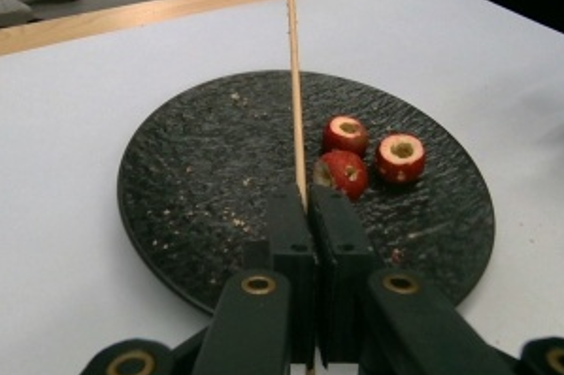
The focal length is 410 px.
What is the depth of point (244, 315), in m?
0.064
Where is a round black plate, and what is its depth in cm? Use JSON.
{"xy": [208, 155], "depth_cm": 24.8}
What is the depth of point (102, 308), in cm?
19.1
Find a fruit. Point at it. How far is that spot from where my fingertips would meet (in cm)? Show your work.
Where the fingertips would meet: at (297, 219), depth ~ 11.2 cm
Fruit: at (338, 170), depth ~ 21.3 cm
Ahead = object depth - fingertip depth = 21.3 - 11.2 = 10.1 cm
Right of the fingertips ~ 3.1 cm
Down from the fingertips ~ -2.0 cm
Distance = sqrt(ahead**2 + right**2 + down**2) = sqrt(10.1**2 + 3.1**2 + (-2.0)**2) = 10.8 cm
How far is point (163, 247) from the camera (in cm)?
19.1
